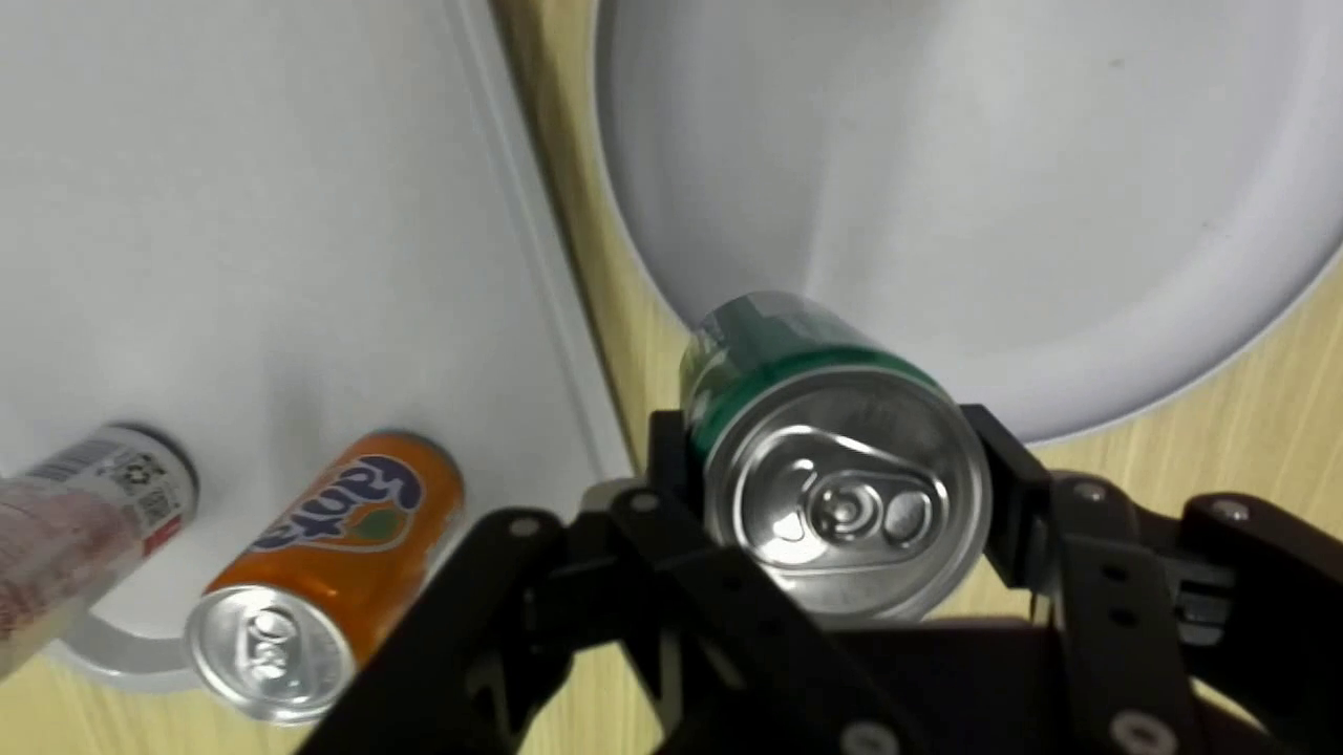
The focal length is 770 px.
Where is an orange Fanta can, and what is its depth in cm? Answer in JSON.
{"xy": [336, 514], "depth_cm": 26.2}
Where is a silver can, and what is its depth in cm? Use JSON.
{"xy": [100, 514], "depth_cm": 28.8}
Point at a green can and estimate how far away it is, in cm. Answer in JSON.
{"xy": [839, 514], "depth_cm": 14.1}
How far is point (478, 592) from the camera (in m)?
0.100
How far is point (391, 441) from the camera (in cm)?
31.4
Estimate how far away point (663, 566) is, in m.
0.098
